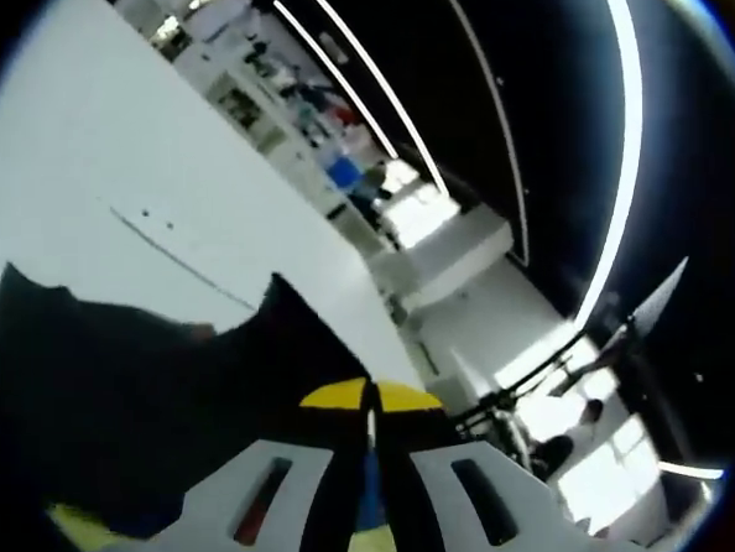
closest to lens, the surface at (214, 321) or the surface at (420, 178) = The surface at (214, 321)
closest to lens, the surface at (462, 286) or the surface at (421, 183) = The surface at (462, 286)
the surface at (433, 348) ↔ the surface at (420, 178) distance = 12 ft
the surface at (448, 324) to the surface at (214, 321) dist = 15 ft
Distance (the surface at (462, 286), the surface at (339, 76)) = 17 ft
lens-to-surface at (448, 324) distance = 15 ft
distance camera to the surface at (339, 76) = 15 ft
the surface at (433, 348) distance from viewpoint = 15 ft
